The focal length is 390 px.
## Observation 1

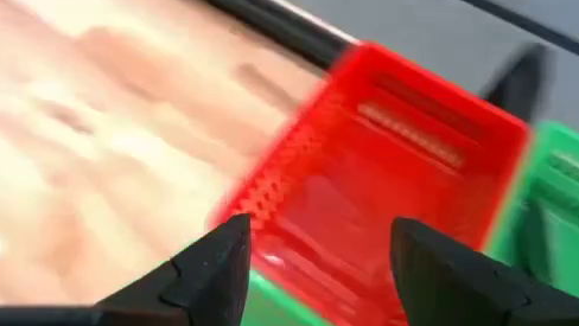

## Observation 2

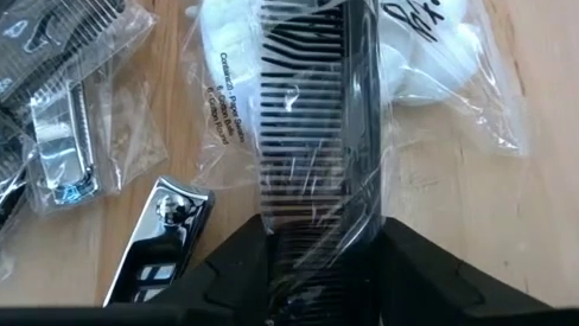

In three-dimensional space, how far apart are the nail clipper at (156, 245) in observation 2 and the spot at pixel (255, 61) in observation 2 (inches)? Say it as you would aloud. two inches
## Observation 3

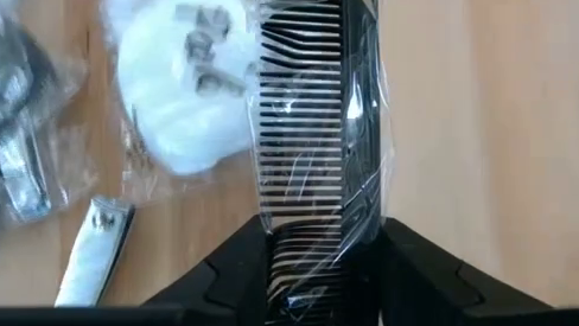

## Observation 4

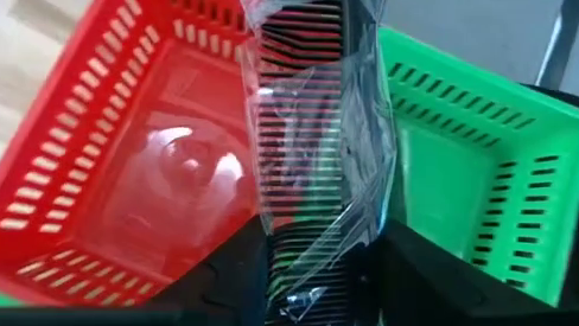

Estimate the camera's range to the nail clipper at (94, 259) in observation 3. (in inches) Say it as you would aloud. six inches
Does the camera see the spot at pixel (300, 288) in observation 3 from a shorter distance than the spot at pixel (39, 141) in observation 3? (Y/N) Y
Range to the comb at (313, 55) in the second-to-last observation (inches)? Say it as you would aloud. four inches
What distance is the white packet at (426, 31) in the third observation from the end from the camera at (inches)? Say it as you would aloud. four inches
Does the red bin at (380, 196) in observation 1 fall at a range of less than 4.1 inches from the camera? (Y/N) N
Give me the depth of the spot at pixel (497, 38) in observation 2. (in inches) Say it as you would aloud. five inches
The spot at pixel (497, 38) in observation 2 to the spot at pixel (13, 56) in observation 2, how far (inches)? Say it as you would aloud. five inches
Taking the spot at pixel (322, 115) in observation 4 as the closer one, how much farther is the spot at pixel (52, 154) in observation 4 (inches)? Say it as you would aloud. three inches
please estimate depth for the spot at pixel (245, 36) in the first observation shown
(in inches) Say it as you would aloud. twelve inches
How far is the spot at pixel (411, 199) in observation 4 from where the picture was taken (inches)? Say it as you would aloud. nine inches
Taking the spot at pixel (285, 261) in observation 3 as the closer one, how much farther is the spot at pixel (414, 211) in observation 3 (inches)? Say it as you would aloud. three inches
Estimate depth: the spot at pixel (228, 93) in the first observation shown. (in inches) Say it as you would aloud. eleven inches
